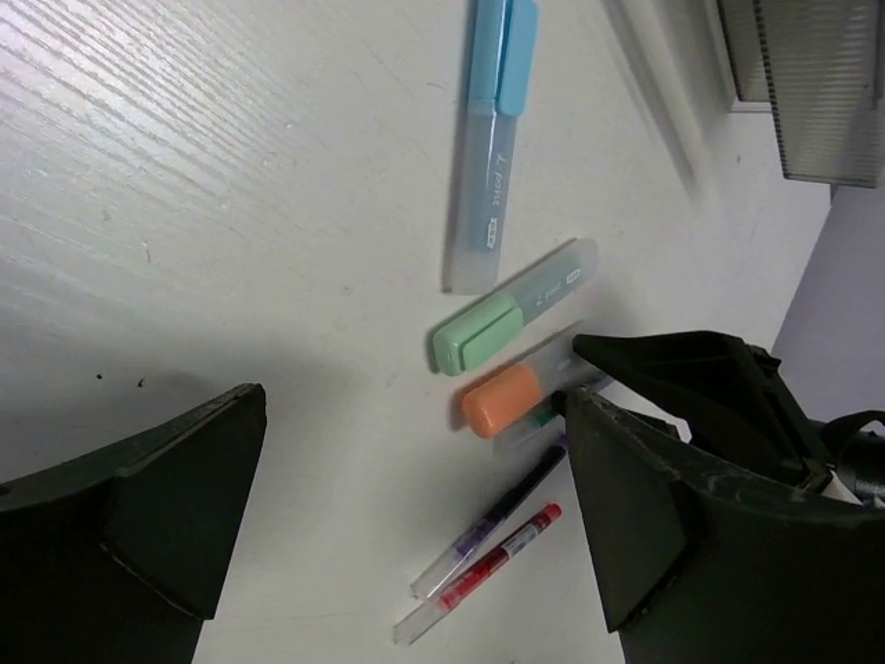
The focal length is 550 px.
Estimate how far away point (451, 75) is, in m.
0.20
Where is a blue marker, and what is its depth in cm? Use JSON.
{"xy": [505, 28], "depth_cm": 19.8}
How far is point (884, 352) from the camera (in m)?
0.69
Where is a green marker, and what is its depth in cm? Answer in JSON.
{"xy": [465, 342], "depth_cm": 23.6}
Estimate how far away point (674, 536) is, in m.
0.08
